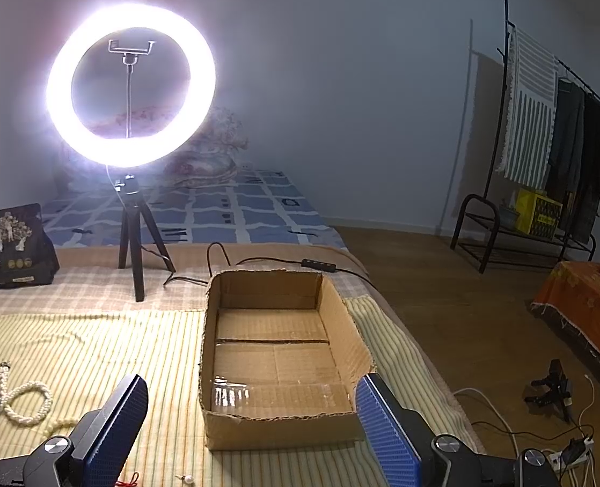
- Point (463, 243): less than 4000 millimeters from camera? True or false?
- True.
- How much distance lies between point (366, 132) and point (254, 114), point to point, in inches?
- Approx. 25.0 inches.
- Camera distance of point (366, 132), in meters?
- Approx. 1.811 meters.
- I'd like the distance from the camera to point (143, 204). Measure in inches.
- Approx. 19.9 inches.
